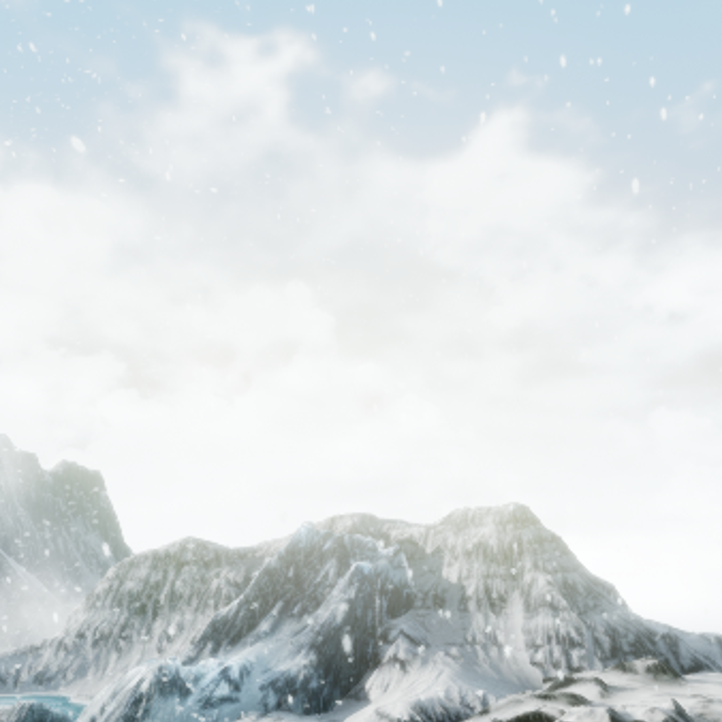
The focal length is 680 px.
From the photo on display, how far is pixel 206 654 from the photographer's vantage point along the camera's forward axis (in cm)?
1889

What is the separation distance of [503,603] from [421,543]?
16.0ft

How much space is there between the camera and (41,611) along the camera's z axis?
145 ft

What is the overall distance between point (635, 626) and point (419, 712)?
7.41m

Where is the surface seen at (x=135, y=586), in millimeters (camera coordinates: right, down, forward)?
(-8544, 8580, 24542)

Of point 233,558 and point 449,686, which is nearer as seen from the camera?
point 449,686

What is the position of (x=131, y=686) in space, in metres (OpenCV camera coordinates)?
(-5.51, 7.83, 15.44)

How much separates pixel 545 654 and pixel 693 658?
3.86m

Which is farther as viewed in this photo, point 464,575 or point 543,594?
point 464,575

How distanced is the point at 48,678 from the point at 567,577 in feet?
54.0

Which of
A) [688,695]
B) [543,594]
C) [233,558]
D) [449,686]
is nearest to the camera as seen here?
[688,695]

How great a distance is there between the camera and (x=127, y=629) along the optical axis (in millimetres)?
23096

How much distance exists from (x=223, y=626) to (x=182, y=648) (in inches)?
126

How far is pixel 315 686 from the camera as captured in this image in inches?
651

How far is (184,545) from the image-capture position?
26024 millimetres

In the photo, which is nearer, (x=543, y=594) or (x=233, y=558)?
(x=543, y=594)

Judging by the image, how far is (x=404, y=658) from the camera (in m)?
17.5

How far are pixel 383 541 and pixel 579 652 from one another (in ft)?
29.3

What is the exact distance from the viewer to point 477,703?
14.9 m

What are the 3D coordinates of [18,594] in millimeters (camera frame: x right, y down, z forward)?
(-23245, 15983, 43286)

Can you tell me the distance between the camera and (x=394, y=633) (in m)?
18.3

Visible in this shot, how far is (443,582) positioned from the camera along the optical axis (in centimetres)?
2106

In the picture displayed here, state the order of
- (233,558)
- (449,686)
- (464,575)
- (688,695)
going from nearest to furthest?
1. (688,695)
2. (449,686)
3. (464,575)
4. (233,558)
